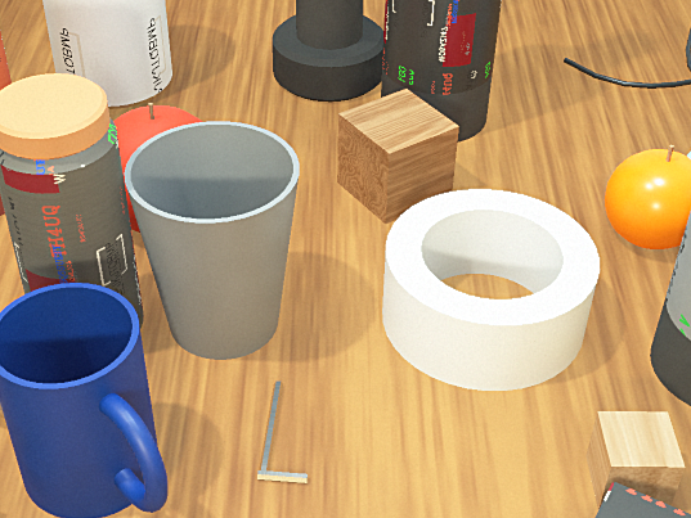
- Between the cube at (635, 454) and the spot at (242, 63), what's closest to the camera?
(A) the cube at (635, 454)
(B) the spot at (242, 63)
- (A) the cube at (635, 454)
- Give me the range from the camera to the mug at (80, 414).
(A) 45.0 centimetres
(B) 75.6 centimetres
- (A) 45.0 centimetres
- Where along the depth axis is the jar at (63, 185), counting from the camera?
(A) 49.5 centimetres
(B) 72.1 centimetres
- (A) 49.5 centimetres
